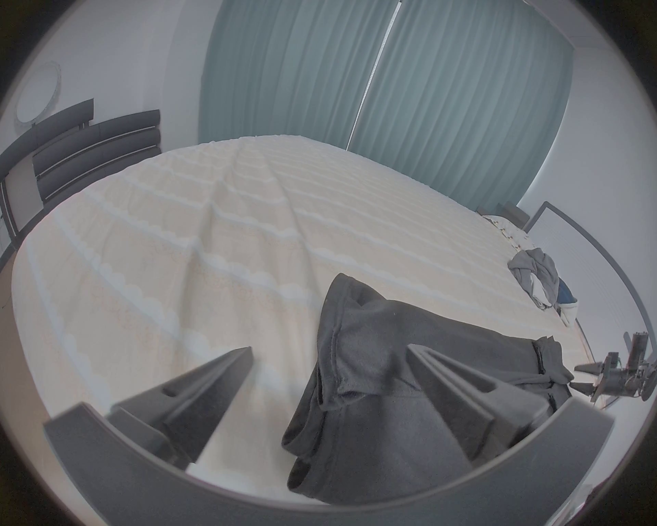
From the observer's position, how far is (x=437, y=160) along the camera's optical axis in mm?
1179

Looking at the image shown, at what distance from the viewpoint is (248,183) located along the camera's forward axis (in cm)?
29.0

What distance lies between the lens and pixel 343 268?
0.206 m

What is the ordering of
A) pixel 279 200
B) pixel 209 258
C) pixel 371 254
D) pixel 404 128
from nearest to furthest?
pixel 209 258 < pixel 371 254 < pixel 279 200 < pixel 404 128

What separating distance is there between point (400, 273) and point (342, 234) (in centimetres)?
10.1

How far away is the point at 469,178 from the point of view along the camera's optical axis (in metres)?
1.182

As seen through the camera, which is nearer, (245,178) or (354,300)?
(354,300)

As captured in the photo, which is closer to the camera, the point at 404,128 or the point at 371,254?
the point at 371,254

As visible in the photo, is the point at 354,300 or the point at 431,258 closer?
the point at 354,300

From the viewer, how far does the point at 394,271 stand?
0.760ft

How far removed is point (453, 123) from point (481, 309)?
153.8 cm

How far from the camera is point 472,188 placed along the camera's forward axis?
4.019 ft

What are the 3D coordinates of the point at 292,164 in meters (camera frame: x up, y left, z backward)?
(0.272, 0.099, -0.448)

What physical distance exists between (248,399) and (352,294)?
11.1 centimetres

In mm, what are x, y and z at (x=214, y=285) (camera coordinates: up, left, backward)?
(-19, 98, -137)

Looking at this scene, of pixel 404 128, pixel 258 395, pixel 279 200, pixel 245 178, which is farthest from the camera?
pixel 404 128

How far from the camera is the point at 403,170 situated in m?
1.300

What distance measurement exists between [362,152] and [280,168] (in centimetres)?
118.5

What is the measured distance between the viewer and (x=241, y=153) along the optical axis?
0.422 metres

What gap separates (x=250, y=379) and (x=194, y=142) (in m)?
2.421

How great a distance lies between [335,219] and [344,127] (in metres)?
1.365

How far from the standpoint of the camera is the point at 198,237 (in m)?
0.168

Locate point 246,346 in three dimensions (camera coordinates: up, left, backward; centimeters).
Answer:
(-5.9, 5.9, -11.4)
